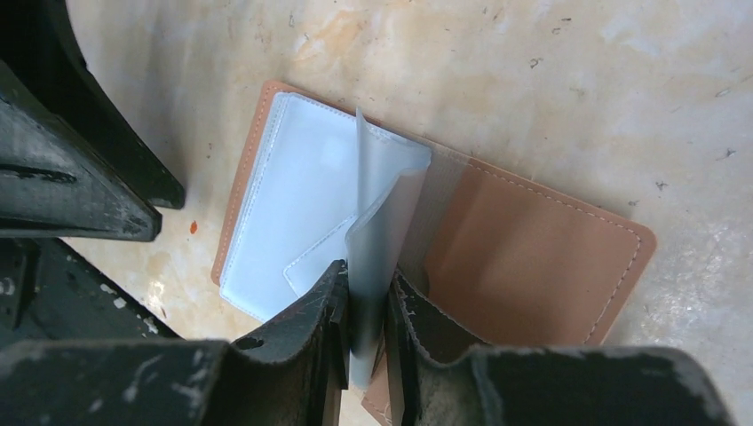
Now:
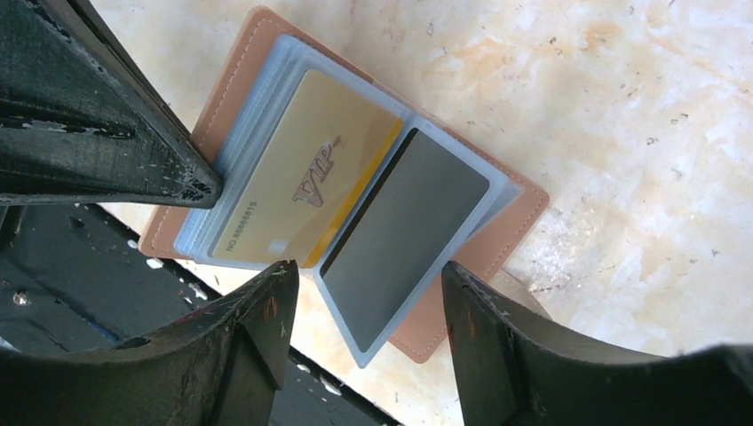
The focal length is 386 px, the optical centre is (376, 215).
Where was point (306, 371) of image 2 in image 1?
hidden
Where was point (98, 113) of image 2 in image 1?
moved
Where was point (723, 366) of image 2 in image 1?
on the gripper
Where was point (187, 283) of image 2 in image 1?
[143, 319]
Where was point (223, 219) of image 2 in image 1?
moved
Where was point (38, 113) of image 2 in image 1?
moved
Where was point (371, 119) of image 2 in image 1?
moved
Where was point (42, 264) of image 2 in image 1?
[49, 317]
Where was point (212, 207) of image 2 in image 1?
moved
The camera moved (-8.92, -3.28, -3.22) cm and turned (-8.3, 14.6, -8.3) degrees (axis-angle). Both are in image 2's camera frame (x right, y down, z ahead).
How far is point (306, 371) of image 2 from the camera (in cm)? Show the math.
Match in image 1: hidden, so can't triangulate
Depth ~ 21.3 cm
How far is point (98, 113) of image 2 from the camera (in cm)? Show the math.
Match in image 1: it moved, so can't triangulate
Depth ~ 10.9 cm
